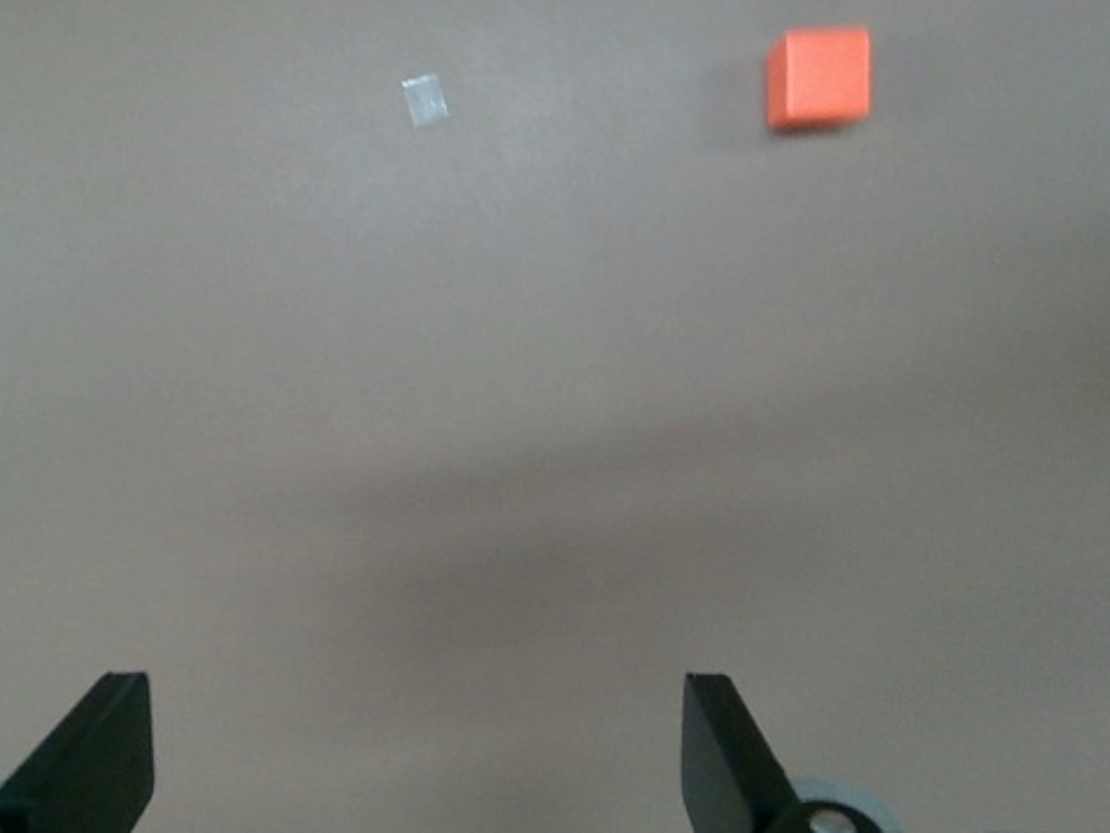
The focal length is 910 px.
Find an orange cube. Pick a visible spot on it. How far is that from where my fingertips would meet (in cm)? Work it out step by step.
Where the fingertips would meet: pixel (421, 692), depth ≈ 16.4 cm
Orange cube: pixel (820, 84), depth ≈ 53.0 cm
Ahead = object depth − fingertip depth = 53.0 − 16.4 = 36.6 cm
Right of the fingertips ≈ 21.2 cm
Down from the fingertips ≈ -22.0 cm
Total distance = √(ahead² + right² + down²) = √(36.6² + 21.2² + (-22.0)²) = 47.7 cm
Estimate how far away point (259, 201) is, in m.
0.606
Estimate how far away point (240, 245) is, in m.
0.611
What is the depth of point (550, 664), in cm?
63.9
